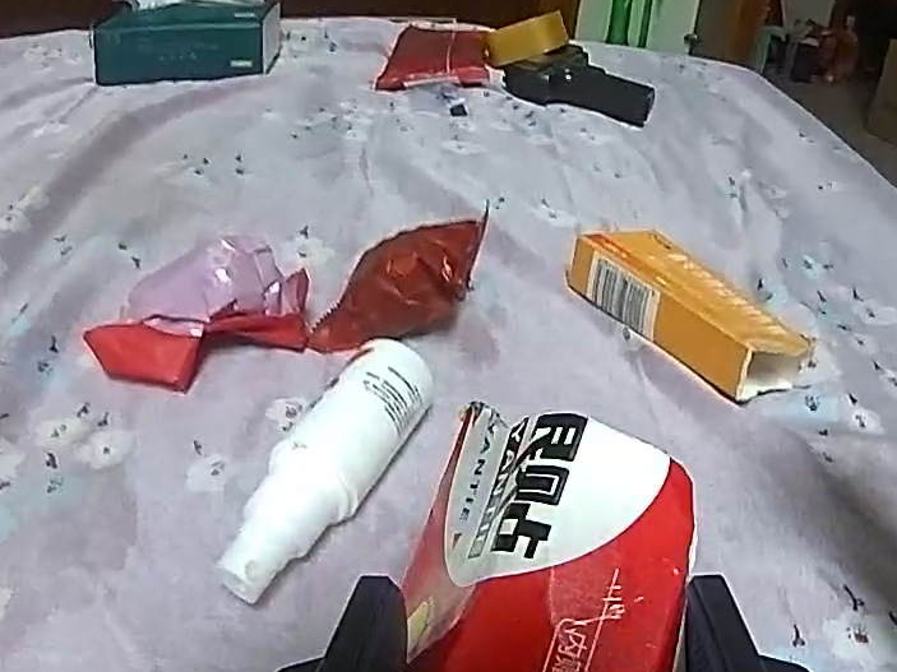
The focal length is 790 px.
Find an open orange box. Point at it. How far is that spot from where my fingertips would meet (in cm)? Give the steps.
Where the fingertips would meet: pixel (544, 598), depth ≈ 13.1 cm
Open orange box: pixel (687, 309), depth ≈ 29.8 cm
Forward = object depth − fingertip depth = 29.8 − 13.1 = 16.7 cm
Right of the fingertips ≈ 5.4 cm
Down from the fingertips ≈ -6.7 cm
Total distance = √(forward² + right² + down²) = √(16.7² + 5.4² + (-6.7)²) = 18.8 cm
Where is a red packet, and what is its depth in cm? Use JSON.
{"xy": [431, 58], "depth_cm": 59.3}
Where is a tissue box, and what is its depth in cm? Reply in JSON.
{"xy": [189, 38], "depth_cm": 52.2}
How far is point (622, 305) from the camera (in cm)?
32.6
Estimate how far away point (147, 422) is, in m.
0.249
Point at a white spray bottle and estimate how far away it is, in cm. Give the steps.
Pixel: (329, 485)
Edge pixels: (282, 438), (364, 500)
Span in the image = √((364 − 282)² + (500 − 438)²) = 103 px
True span ≈ 3.0 cm
Distance = focal length × true span ÷ span in the image = 790 × 3.0 ÷ 103 = 23.0 cm
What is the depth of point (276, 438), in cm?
25.4
